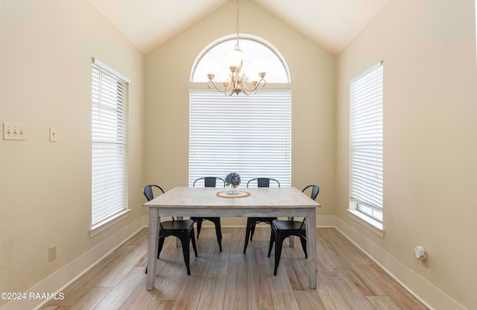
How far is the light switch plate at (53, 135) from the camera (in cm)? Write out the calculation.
Endpoints: (53, 127), (53, 142)
Physical size ~ 12.9 cm
Size in pixels = 142 - 127 = 15 px
Focal length ~ 260 px
Depth = focal length * physical size / size in pixels = 260 * 12.9 / 15 = 223.6 cm
